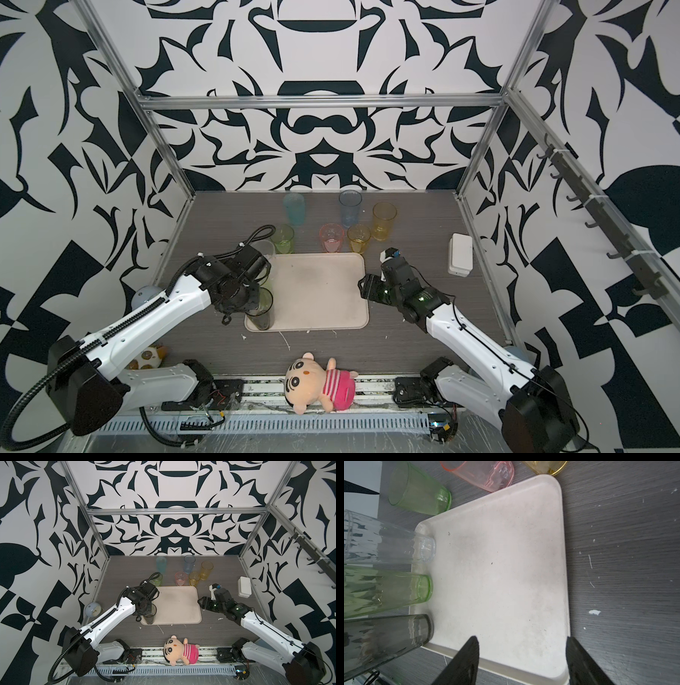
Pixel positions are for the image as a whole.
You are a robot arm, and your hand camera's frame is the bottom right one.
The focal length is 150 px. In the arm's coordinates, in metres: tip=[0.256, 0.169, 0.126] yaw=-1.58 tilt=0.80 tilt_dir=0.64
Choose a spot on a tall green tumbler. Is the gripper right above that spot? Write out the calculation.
Tall green tumbler: at (378, 590)
Where the gripper would land: (573, 613)
Error right in the image ~ -0.288 m
Error up in the image ~ 0.020 m
Image right, in the arm's axes = (cos(yaw), sin(yaw)) = (cos(-1.58), sin(-1.58)) = (-0.009, -1.000)
Image up, in the arm's axes = (-sin(yaw), cos(yaw)) = (1.000, -0.009)
Move = error right * image right + error up * image up = -0.288 * (-0.009, -1.000) + 0.020 * (1.000, -0.009) = (0.023, 0.288) m
New position = tip + move = (0.256, 0.169) + (0.023, 0.288) = (0.279, 0.457) m
Length of the move = sqrt(0.023**2 + 0.288**2) = 0.289 m
Lined up (within 0.02 m)? 0.289 >= 0.02, so no
